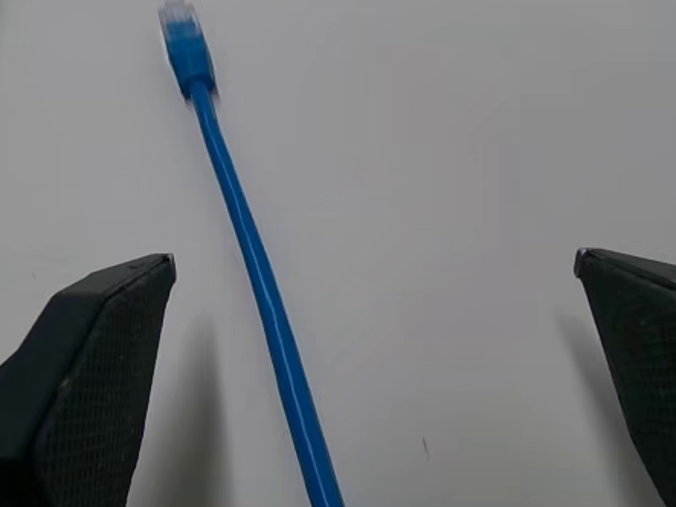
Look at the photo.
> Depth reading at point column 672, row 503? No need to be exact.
From the look of it, point column 672, row 503 is 0.08 m from the camera.
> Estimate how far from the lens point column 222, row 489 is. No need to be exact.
The photo places point column 222, row 489 at a depth of 0.11 m.
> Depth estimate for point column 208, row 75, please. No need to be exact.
Relative to the camera, point column 208, row 75 sits at a depth of 0.17 m.
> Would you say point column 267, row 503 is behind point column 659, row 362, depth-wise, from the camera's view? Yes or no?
Yes
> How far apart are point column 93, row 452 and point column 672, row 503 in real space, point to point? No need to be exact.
Going straight from point column 93, row 452 to point column 672, row 503 covers 0.07 m.
